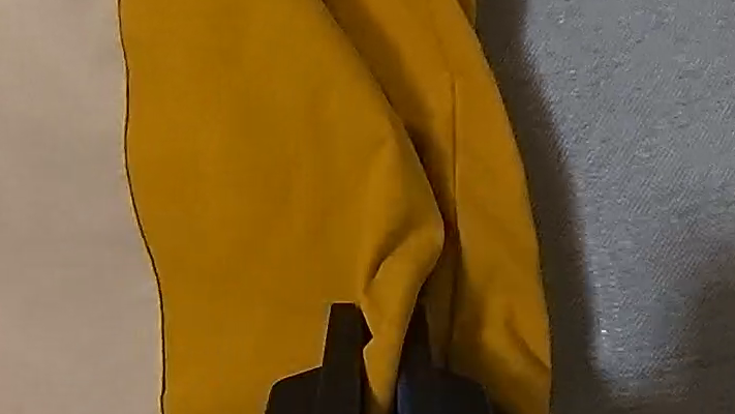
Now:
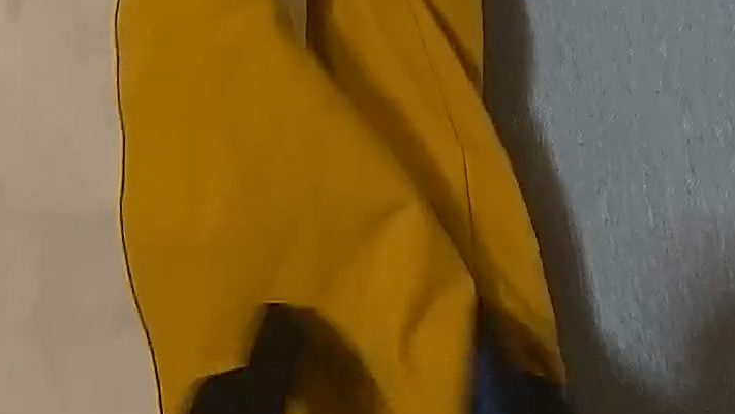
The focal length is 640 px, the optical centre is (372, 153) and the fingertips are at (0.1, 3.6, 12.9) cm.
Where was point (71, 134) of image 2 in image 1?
[73, 74]
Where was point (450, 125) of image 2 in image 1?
[441, 47]
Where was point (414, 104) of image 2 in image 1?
[407, 33]
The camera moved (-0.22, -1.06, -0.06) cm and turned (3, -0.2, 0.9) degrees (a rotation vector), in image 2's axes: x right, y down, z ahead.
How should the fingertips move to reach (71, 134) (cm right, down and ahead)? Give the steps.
Match in image 1: (73, 74)
Lens distortion: too large to triangulate
Depth by eye ≈ 16.8 cm
Right of the camera ≈ -8.6 cm
Down from the camera ≈ -0.6 cm
Offset = (right, down, depth) - fingertips = (-8.6, -0.6, 16.8) - (0.1, 3.6, 12.9) = (-8.7, -4.2, 3.9) cm
Is that point where the fingertips would close? no
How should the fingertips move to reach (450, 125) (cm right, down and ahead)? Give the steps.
Match in image 1: (441, 47)
Lens distortion: small
With the camera's turn undone = (441, 47) rotated by (-3, 0.2, -0.9) degrees = (441, 80)
Disparity in y = 80 - 125 = -45 px
Pixels from centre = 80 - 153 = -73 px
Depth = (focal length · move down - pixels from centre · move ahead) / disparity = (640 · (-1.06) - (-73) · (-0.06)) / (-45) = (-678.4 - 4.38) / (-45) = -682.78 / (-45) = 15.2 cm
Right of the camera = (x - centre x) · depth / focal length = (450 - 372) · 15.2 / 640 = 1.9 cm
Down from the camera = (y - centre y) · depth / focal length = (125 - 153) · 15.2 / 640 = -0.7 cm
Offset = (right, down, depth) - fingertips = (1.9, -0.7, 15.2) - (0.1, 3.6, 12.9) = (1.8, -4.3, 2.3) cm
Is that point where the fingertips would close? no
